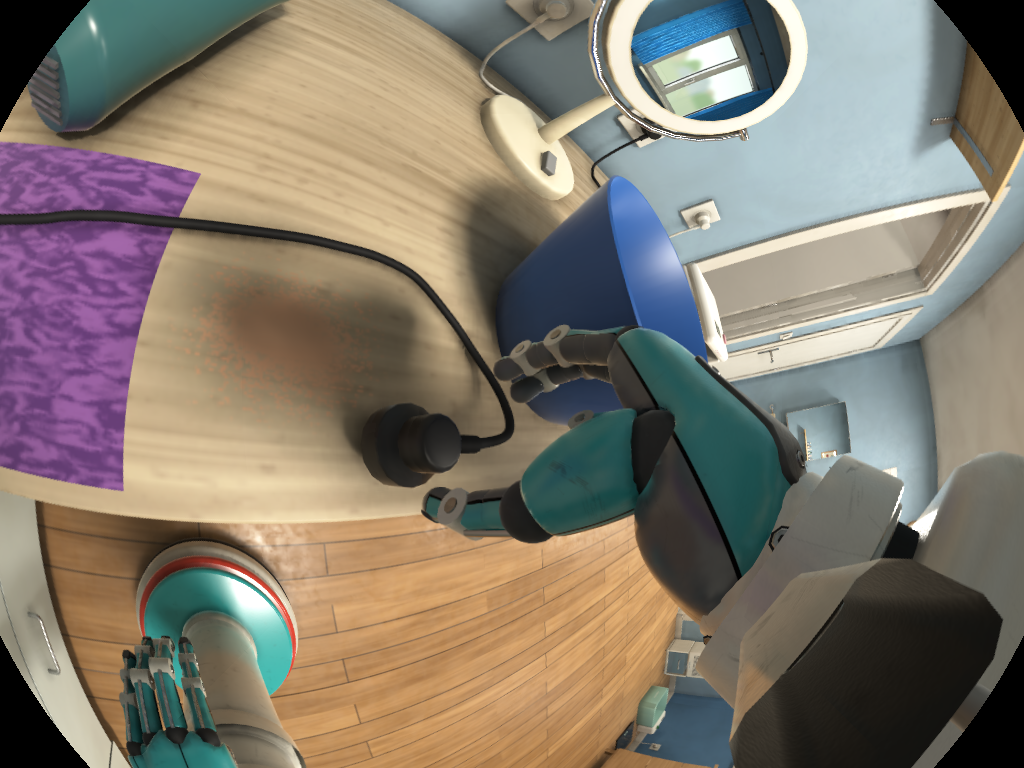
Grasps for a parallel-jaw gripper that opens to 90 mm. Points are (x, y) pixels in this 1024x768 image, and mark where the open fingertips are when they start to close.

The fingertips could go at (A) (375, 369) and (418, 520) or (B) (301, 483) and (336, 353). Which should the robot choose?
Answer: A

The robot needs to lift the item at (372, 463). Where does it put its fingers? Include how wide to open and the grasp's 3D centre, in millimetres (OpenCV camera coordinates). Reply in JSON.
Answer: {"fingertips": [[388, 381], [402, 510]], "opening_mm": 58, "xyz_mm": [-52, 28, 144]}

